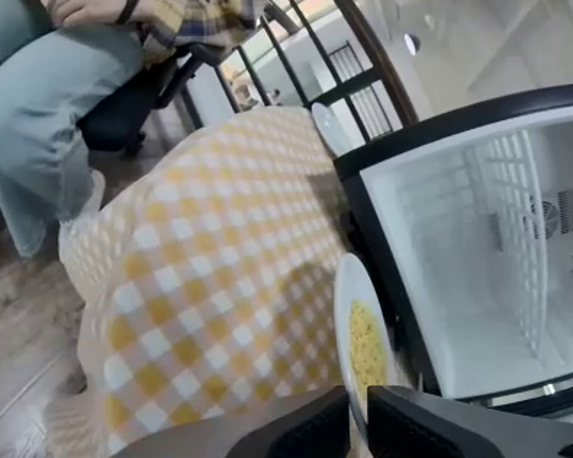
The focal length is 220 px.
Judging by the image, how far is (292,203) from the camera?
20.4cm

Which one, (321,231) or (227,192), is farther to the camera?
(321,231)

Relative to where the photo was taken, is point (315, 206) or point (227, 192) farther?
point (315, 206)

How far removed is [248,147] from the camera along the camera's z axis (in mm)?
188

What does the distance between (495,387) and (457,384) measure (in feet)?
0.211

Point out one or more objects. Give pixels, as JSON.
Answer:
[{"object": "plate", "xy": [360, 338]}]

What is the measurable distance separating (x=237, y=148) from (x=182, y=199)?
0.072 metres

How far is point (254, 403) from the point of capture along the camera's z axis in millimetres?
94

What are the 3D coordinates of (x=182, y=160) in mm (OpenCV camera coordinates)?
(-62, -41, 133)

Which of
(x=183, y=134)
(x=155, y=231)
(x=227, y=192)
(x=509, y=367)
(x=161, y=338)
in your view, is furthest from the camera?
(x=183, y=134)

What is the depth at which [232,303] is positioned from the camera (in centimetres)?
11.7

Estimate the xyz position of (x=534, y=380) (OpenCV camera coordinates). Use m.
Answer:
(0.357, 0.212, 0.136)

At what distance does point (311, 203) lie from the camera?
9.12 inches

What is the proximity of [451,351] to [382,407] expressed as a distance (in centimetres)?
37.7

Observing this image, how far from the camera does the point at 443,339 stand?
1.031 feet

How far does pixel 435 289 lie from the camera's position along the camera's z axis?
0.371 m

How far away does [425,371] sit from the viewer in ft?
0.730

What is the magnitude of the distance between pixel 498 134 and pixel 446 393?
36.6 centimetres
